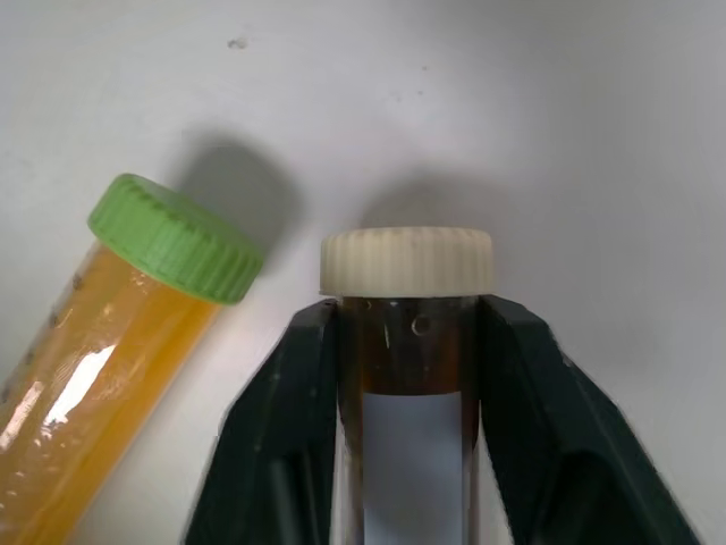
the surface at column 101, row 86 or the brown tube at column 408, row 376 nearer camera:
the brown tube at column 408, row 376
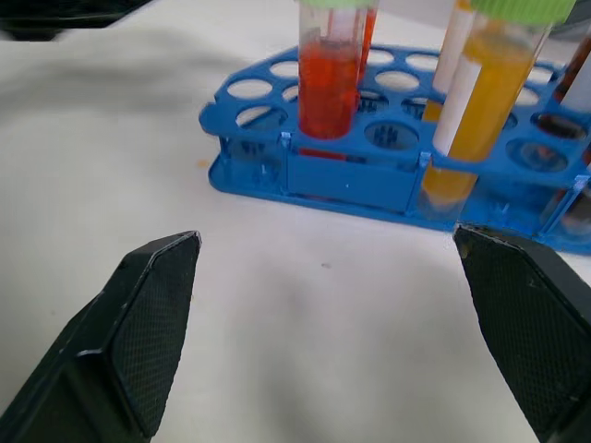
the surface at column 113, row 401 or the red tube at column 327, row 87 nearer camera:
the surface at column 113, row 401
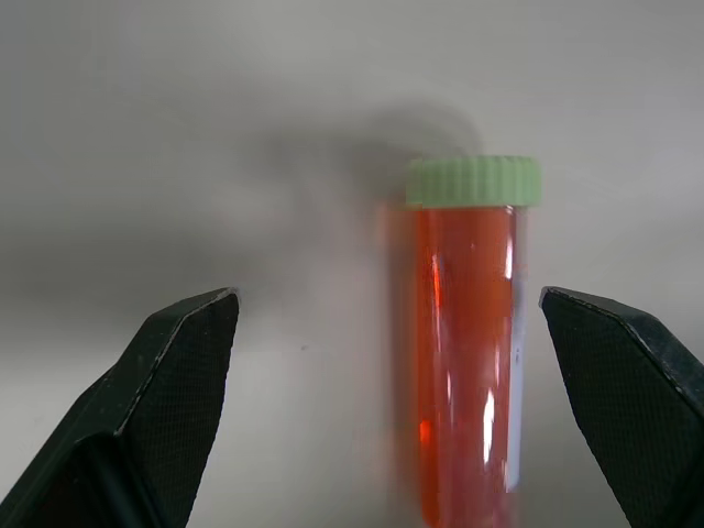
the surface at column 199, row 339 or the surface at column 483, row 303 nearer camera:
the surface at column 199, row 339
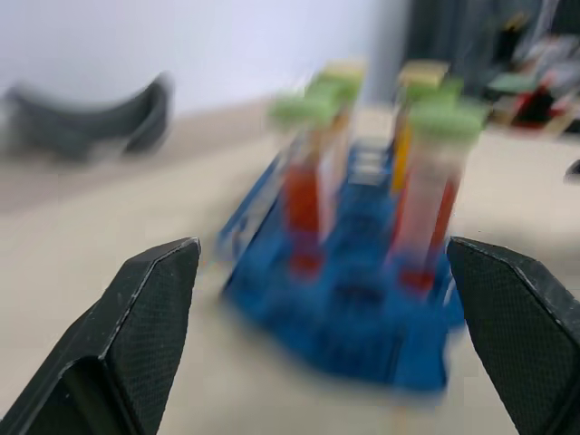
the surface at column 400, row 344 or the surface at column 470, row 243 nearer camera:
the surface at column 470, row 243
